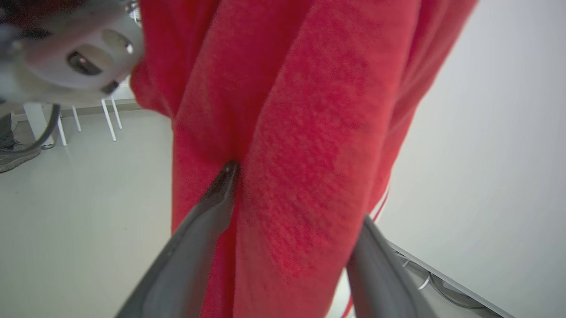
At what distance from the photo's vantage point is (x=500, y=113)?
44.6 centimetres

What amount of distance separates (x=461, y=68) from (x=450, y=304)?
65.9 cm

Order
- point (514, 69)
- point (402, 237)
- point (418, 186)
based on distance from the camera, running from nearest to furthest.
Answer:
1. point (514, 69)
2. point (418, 186)
3. point (402, 237)

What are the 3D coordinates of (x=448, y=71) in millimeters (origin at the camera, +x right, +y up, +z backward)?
(403, 209, -502)

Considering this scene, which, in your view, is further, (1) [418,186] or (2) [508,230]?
(1) [418,186]

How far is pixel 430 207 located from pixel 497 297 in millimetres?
272

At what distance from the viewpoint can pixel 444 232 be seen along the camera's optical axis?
1.933 ft

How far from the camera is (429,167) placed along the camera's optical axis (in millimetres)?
584

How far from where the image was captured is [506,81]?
1.400ft

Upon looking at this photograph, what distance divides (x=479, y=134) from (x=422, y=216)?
0.894ft

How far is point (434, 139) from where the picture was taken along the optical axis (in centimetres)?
55.8

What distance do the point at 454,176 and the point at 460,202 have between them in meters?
0.071

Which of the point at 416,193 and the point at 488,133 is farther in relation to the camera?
the point at 416,193

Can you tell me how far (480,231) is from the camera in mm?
522

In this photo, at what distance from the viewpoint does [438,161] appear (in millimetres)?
563

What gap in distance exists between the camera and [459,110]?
504 mm

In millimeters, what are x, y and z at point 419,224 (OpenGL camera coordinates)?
(418, -199, -639)

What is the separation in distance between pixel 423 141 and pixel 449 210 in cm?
20.0

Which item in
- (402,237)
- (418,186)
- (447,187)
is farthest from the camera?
(402,237)

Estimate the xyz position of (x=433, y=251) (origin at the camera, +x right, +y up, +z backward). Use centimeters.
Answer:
(45.3, -27.7, -62.4)

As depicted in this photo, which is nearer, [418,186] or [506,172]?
[506,172]

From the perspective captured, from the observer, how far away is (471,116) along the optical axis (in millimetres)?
488

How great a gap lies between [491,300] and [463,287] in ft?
0.214
